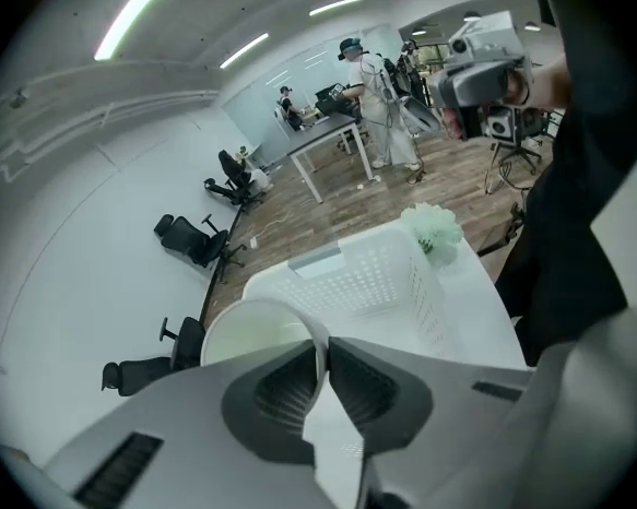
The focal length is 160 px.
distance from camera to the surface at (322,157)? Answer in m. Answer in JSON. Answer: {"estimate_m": 3.17}
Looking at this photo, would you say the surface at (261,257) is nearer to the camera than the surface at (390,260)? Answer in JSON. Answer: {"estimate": false}
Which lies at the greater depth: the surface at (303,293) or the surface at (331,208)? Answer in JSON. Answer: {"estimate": "surface at (331,208)"}
